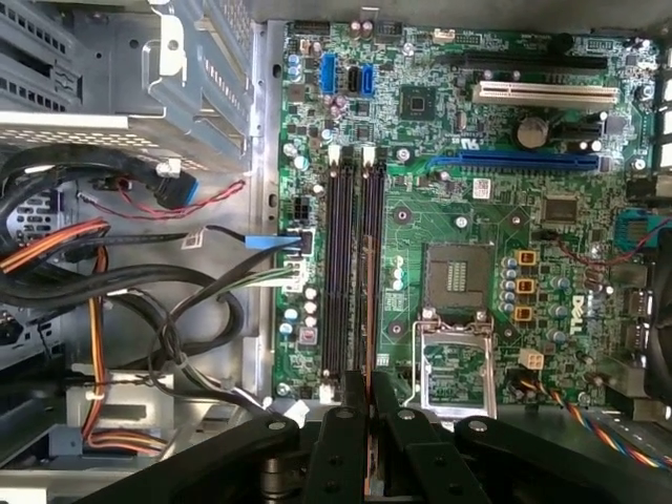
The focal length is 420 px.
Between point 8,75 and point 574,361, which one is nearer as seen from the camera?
point 8,75

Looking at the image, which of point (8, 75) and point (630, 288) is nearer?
point (8, 75)

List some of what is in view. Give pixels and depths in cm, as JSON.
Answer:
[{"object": "motherboard", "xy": [473, 243], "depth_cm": 27.3}, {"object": "empty processor socket", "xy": [455, 274], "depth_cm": 27.3}]

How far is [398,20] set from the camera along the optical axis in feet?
0.83

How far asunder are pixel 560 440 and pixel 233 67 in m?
0.29

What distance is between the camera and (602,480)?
0.08 m

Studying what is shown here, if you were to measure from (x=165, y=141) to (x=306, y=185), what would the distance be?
0.11 meters

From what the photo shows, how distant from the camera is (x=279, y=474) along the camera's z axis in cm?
10.1

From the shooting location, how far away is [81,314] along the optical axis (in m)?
0.28

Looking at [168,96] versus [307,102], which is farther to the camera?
[307,102]

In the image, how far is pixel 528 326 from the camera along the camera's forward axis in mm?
277

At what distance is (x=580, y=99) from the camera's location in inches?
9.93

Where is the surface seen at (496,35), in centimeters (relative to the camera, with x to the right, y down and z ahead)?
(10.2, -14.1, 26.2)

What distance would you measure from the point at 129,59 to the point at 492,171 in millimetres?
251

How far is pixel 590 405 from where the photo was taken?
28.3 centimetres

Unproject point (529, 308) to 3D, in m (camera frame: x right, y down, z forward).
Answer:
(0.126, 0.034, 0.269)

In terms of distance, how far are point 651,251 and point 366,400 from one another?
0.21m

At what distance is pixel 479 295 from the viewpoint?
0.893 ft
